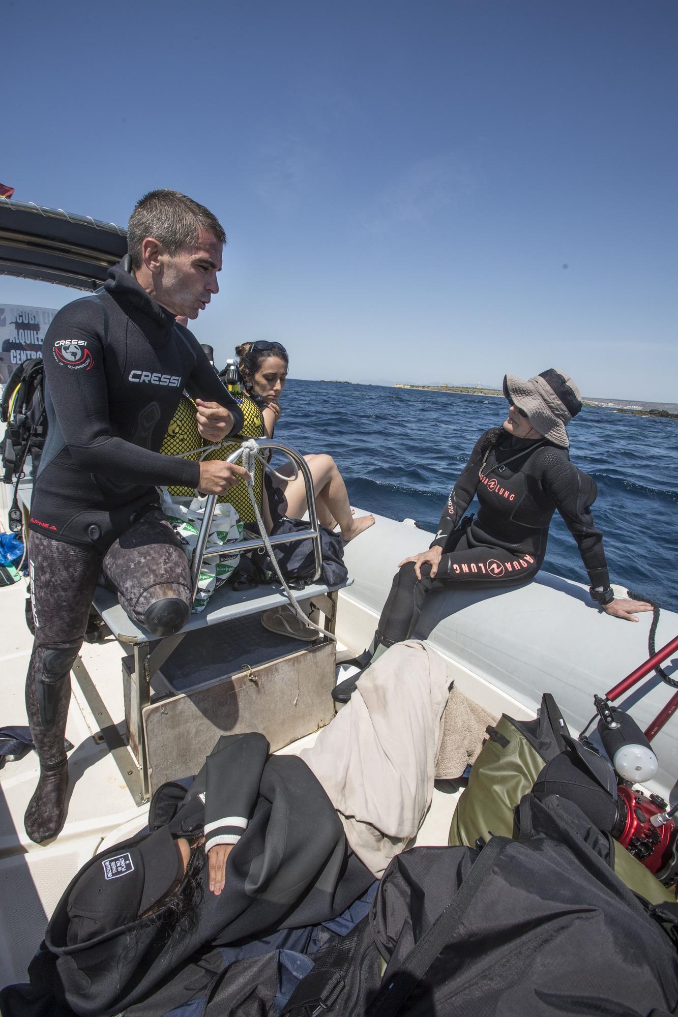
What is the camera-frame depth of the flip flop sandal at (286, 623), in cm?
233.6
